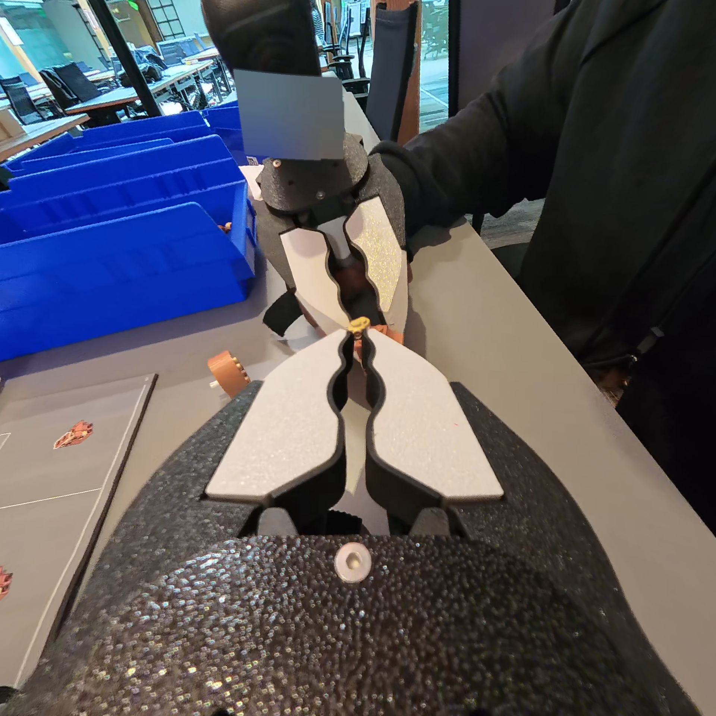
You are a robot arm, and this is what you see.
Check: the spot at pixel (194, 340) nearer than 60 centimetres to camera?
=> Yes.
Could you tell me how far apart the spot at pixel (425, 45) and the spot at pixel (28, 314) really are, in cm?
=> My estimate is 509.6 centimetres.
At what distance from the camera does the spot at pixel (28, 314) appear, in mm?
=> The camera is 262 millimetres from the spot at pixel (28, 314).
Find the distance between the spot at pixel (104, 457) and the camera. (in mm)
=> It's 206 millimetres away.
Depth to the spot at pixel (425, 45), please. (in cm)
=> Roughly 359.1 centimetres from the viewpoint.
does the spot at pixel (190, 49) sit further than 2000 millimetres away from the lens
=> Yes.
